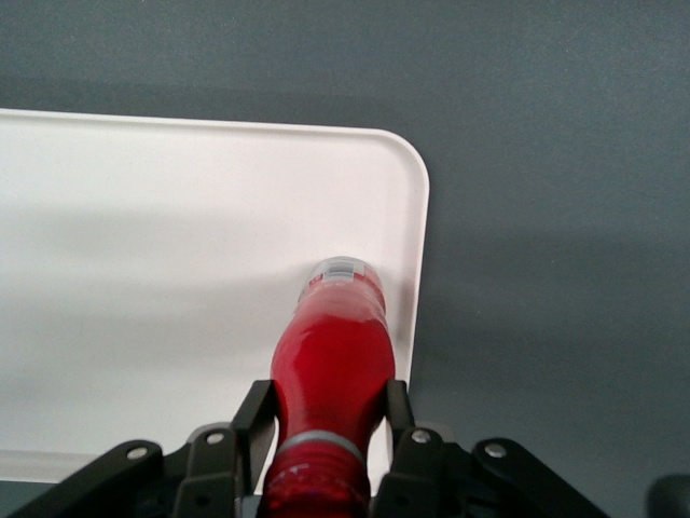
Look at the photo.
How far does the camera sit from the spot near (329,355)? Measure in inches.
6.0
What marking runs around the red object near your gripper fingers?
A grey band
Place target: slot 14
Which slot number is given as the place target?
Slot 14
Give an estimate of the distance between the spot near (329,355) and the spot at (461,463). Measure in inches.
2.5
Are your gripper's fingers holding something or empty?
Holding something
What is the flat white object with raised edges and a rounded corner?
A tray
